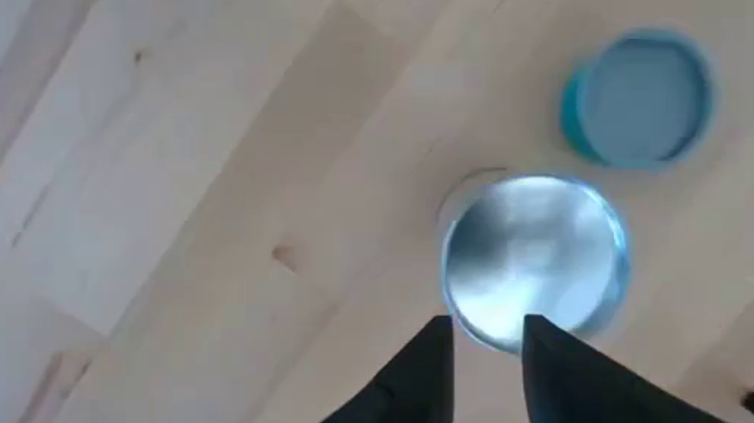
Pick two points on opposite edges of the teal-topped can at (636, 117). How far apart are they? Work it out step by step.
True size: about 6.2 cm
Opposite edges: (636, 32), (636, 167)
Size in the image = 167 - 32 = 135 px
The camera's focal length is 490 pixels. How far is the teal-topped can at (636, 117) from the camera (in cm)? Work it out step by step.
Depth = focal length * true size / size in the image = 490 * 6.2 / 135 = 22.5 cm
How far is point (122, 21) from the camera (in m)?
0.242
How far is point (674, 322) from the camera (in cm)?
28.0
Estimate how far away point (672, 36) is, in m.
0.220
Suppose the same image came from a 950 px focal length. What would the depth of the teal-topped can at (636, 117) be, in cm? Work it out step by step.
Depth = focal length * true size / size in the image = 950 * 6.2 / 135 = 43.6 cm
